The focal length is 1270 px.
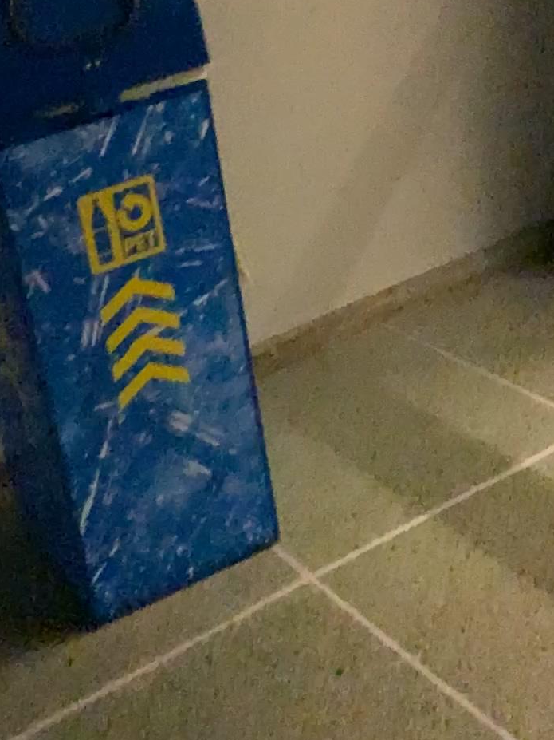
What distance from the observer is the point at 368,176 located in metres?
2.85

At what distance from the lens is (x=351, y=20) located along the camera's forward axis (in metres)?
2.68

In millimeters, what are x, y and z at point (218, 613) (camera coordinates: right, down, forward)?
(-98, 402, 2164)

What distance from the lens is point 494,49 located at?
2.95 m

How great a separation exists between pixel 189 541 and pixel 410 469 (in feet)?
1.65

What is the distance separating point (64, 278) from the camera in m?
1.88

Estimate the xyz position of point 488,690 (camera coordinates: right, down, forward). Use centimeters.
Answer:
(31, 47, 194)

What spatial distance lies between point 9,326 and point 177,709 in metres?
0.63

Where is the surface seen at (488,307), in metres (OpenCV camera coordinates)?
(0.49, -0.15, 3.01)

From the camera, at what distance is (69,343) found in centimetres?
193

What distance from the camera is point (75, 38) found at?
178 centimetres

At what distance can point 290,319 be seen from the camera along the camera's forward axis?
2866 millimetres

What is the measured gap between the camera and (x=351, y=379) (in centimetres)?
278

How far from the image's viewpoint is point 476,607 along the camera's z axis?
211 cm
